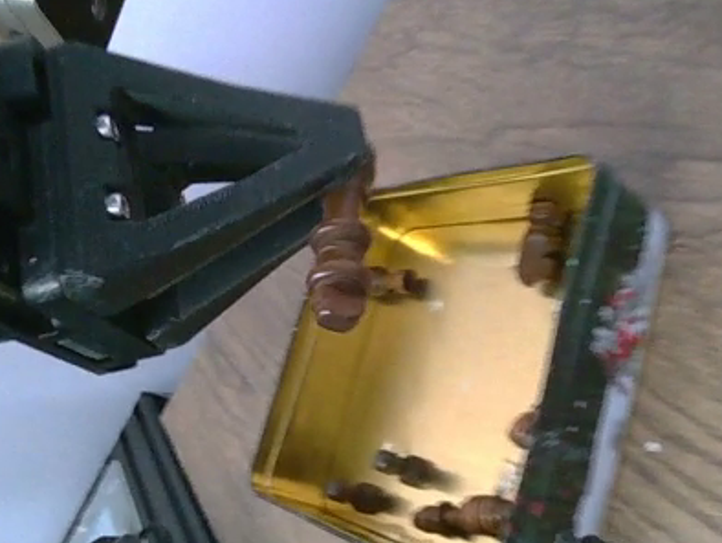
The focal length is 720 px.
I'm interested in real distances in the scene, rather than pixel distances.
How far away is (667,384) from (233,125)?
0.193 meters

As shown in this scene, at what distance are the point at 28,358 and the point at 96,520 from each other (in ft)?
0.526

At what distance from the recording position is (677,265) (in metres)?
0.293

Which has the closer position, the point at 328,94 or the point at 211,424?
the point at 211,424

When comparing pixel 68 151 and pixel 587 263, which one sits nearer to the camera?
pixel 68 151

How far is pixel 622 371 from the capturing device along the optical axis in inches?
10.96

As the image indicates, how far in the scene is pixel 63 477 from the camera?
0.648 metres

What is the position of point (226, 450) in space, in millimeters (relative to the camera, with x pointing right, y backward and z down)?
(-97, -502, 128)

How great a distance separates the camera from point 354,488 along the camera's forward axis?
1.181 feet

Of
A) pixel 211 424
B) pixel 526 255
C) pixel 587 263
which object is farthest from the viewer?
pixel 211 424

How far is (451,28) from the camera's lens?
485mm

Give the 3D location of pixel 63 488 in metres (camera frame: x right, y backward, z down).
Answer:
(-0.282, -0.652, 0.205)

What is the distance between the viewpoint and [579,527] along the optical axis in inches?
10.30

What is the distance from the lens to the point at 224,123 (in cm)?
18.7

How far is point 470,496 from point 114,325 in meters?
0.199

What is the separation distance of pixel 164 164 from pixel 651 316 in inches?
7.81

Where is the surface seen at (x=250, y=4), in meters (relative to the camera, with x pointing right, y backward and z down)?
(-0.090, -0.590, -0.215)

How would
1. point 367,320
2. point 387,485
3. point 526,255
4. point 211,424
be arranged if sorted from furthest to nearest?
point 211,424 → point 367,320 → point 387,485 → point 526,255

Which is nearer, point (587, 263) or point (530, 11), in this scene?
point (587, 263)

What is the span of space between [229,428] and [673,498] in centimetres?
32.9

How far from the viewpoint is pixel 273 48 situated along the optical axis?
0.611 m

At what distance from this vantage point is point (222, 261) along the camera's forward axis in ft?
0.655

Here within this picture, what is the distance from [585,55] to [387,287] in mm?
159
